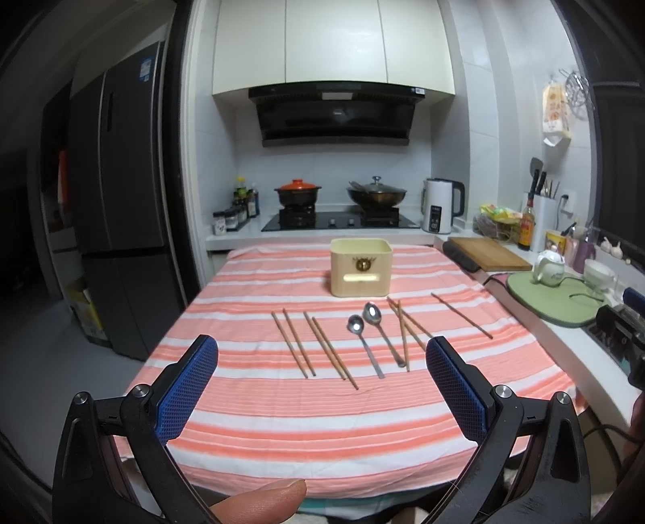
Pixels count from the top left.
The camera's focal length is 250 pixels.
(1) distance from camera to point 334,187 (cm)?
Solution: 153.4
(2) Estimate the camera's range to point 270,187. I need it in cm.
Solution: 153.0
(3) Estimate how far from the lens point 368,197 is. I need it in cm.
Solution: 117.6
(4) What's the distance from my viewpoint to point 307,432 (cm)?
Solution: 29.8
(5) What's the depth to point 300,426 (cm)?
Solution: 30.8
